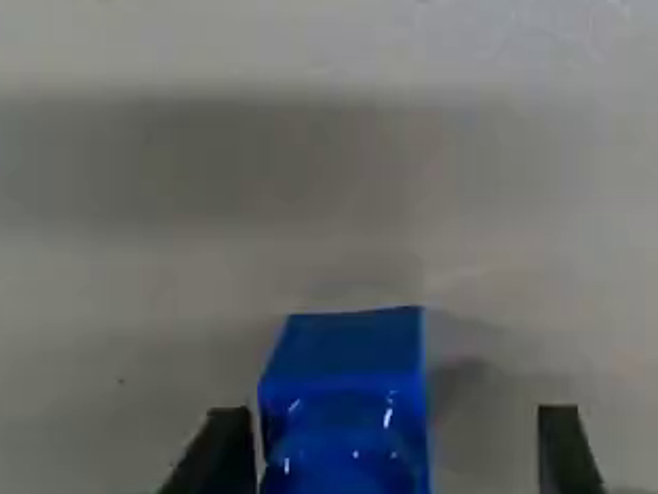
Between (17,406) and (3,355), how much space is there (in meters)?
0.012

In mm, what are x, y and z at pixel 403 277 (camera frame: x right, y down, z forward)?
(17, 7, 183)

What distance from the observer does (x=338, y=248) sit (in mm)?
183

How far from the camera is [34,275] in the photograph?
192 millimetres

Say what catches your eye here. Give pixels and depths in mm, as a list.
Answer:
- blue block (342,442): 137 mm

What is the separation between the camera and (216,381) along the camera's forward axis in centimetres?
19.4

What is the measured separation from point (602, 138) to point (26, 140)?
0.124 metres

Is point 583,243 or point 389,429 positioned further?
point 583,243

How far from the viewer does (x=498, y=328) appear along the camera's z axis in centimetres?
18.4

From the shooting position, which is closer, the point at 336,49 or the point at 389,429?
the point at 389,429

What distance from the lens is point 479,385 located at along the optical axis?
0.188m

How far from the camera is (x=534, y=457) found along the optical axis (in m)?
0.190

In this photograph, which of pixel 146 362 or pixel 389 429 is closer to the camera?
pixel 389 429

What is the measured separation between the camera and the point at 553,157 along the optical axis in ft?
0.567

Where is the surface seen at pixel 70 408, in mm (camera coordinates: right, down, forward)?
(-57, 35, 199)

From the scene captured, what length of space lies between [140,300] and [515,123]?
92 mm

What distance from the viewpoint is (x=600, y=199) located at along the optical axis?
0.174 meters

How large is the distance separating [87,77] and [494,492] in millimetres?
130
